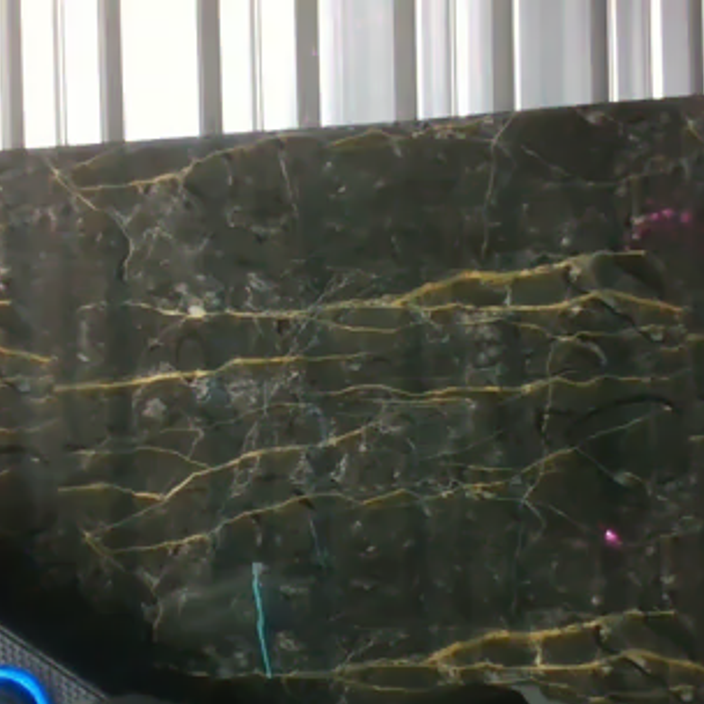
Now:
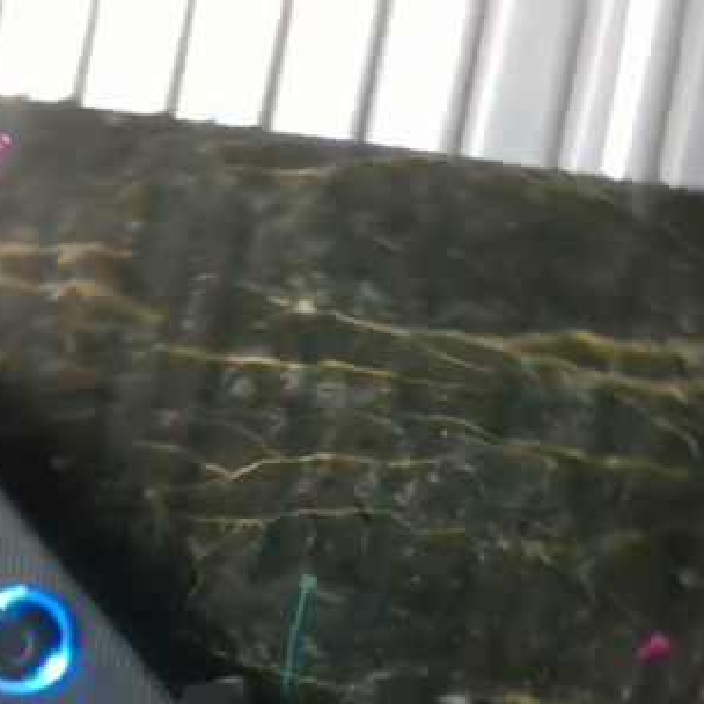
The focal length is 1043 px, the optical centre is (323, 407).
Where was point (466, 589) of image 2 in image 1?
[430, 549]
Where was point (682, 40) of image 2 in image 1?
out of view
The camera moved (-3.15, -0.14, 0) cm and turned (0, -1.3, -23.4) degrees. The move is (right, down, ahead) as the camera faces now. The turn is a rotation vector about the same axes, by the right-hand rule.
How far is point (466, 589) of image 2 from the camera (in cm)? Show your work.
In image 1: (430, 549)
Lens distortion: small
Corrected for the turn = (430, 549) rotated by (0, 1.3, 23.4) degrees = (388, 585)
Disparity in x = 388 − 466 = -78 px
Pixels from centre = 388 − 323 = 65 px
Depth = (focal length × move right − pixels from centre × move ahead) ÷ disparity = (1043 × (-3.15) − 65 × 0) ÷ (-78) = (-3285.45 − 0) ÷ (-78) = -3285.45 ÷ (-78) = 42.1 cm
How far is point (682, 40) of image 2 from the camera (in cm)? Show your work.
In image 1: out of view, so can't triangulate
Depth by eye ≈ 42.4 cm
